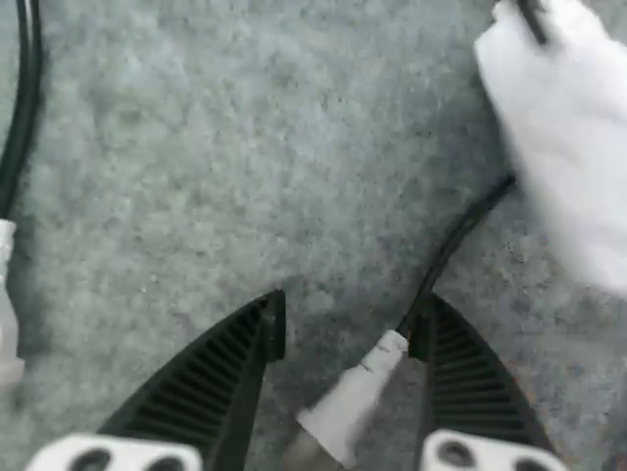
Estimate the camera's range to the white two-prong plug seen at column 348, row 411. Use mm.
118
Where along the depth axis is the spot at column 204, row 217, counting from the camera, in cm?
12.7
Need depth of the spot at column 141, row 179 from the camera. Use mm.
123
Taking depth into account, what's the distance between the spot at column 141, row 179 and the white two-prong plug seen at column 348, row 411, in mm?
85
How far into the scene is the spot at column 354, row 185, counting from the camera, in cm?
13.8
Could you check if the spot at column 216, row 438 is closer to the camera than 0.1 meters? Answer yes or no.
Yes.
